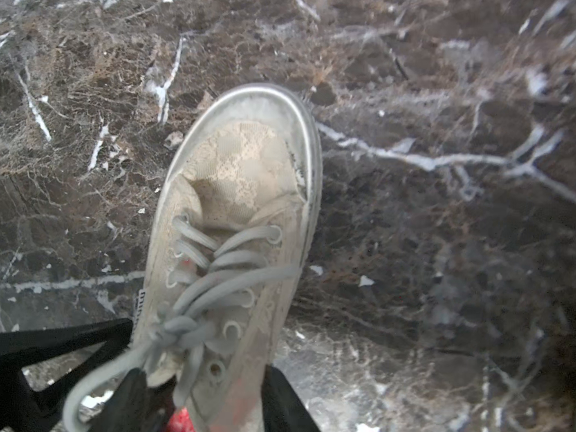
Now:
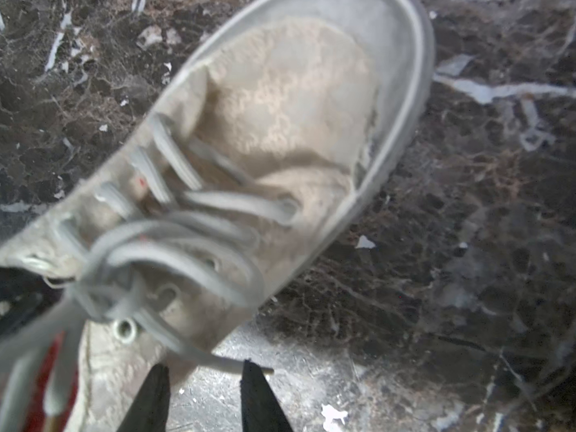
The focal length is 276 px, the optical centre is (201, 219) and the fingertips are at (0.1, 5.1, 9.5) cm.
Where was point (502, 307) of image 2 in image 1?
[478, 319]
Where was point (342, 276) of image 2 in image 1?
[353, 309]
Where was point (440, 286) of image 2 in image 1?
[429, 308]
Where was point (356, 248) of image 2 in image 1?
[360, 286]
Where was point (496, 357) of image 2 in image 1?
[484, 360]
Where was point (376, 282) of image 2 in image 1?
[380, 312]
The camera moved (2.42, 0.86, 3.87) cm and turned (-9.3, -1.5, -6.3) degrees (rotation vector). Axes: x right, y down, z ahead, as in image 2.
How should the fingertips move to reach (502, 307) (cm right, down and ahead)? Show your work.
Match in image 1: (478, 319)
Lens distortion: small, but non-square pixels can throw off triangulation
Depth by eye ≈ 11.7 cm
Right of the camera ≈ 12.8 cm
Down from the camera ≈ 3.5 cm
From the fingertips = (right, down, depth) - fingertips = (12.8, 3.5, 11.7) - (0.1, 5.1, 9.5) = (12.7, -1.6, 2.2) cm
Would closing now pinch that exact spot? no
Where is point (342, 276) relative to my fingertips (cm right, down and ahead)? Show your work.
Match in image 1: (353, 309)
Lens distortion: small
With the camera's turn undone = (353, 309) rotated by (9.3, 1.5, 6.3) degrees = (348, 278)
Parallax in x = 348 - 342 = 6 px, too small to triangulate
Depth by eye ≈ 13.5 cm
Right of the camera ≈ 6.9 cm
Down from the camera ≈ 2.6 cm
From the fingertips = (right, down, depth) - fingertips = (6.9, 2.6, 13.5) - (0.1, 5.1, 9.5) = (6.8, -2.5, 4.0) cm
Would closing now pinch that exact spot? no
